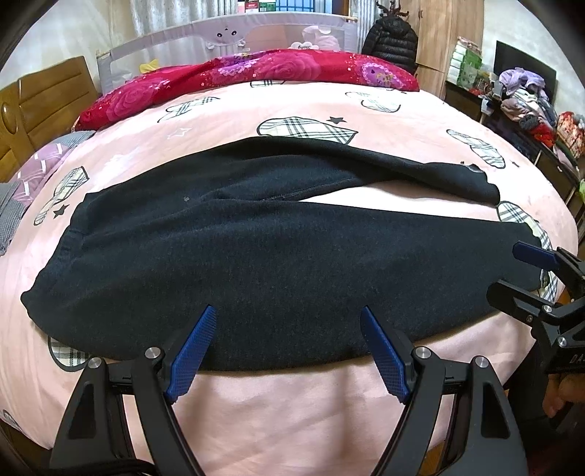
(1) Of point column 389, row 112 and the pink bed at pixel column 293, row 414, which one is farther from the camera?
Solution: point column 389, row 112
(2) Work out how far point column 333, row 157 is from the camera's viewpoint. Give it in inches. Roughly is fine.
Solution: 11 in
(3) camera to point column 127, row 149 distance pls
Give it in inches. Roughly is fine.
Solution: 18 in
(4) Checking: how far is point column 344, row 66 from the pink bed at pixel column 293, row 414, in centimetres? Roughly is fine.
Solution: 110 cm
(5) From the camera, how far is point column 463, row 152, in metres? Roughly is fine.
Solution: 0.42 m
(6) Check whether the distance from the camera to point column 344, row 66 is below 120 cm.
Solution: yes
